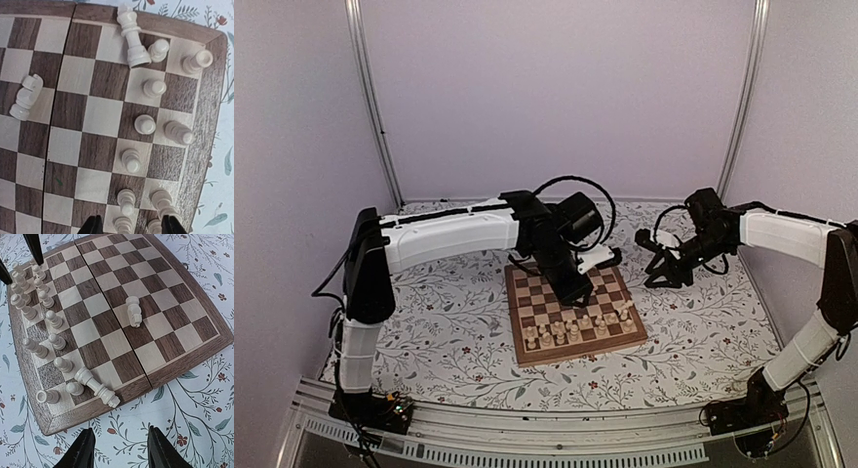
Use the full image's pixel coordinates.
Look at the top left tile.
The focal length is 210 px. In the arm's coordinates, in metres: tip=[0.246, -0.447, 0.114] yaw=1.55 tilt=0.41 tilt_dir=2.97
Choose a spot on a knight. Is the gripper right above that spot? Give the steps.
Knight: at (26, 96)
Where the gripper would land: (125, 173)
Offset right in the picture: about -0.079 m
Offset up in the picture: about 0.065 m
Picture right, in the arm's axes = (cos(yaw), sin(yaw)) = (cos(1.55), sin(1.55)) = (0.021, 1.000)
Picture up, in the arm's axes = (-sin(yaw), cos(yaw)) = (-1.000, 0.021)
Move = offset right * picture right + offset up * picture up = -0.079 * (0.021, 1.000) + 0.065 * (-1.000, 0.021) = (-0.067, -0.078) m
Target = tip + move = (0.246, -0.447) + (-0.067, -0.078) = (0.179, -0.525) m
Distance to move = sqrt((-0.067)^2 + (-0.078)^2) = 0.103 m
Lined up (within 0.02 m)? 0.103 >= 0.02, so no
